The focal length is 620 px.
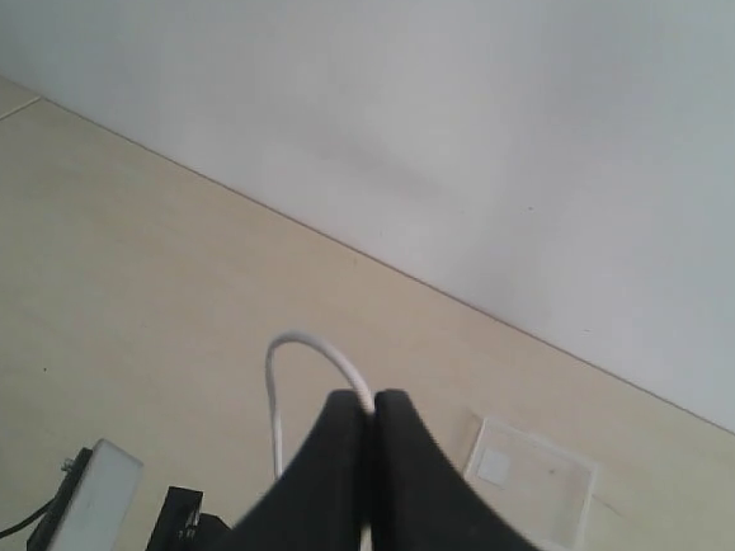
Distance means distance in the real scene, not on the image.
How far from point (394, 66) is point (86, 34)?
1.544ft

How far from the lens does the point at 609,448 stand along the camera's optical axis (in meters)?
0.61

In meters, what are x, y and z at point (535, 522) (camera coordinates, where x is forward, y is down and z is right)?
(0.563, 0.218, 0.148)

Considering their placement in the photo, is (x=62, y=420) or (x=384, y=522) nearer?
(x=384, y=522)

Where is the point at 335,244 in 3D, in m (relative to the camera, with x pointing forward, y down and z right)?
(0.791, -0.040, -0.040)

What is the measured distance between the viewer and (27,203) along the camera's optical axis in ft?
2.69

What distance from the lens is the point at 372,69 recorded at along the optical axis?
589 mm

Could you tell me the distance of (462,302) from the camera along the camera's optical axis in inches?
28.83

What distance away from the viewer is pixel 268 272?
75.5cm

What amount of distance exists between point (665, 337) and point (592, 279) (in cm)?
8.7

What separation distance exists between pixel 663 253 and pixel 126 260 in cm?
58.6

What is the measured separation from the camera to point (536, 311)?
26.74 inches

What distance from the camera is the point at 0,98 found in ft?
3.20

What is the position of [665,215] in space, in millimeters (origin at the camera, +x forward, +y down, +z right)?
(519, -50, 246)

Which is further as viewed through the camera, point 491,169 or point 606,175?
point 491,169

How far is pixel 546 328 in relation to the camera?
2.252ft

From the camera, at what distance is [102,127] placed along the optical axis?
93.5cm

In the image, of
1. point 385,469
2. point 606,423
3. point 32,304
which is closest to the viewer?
point 385,469

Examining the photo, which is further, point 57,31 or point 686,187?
point 57,31

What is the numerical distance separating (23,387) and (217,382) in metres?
0.19

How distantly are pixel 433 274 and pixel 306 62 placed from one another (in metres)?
0.28

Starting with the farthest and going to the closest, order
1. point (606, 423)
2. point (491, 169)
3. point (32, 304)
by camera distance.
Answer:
1. point (32, 304)
2. point (606, 423)
3. point (491, 169)

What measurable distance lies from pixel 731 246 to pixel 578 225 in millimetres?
123
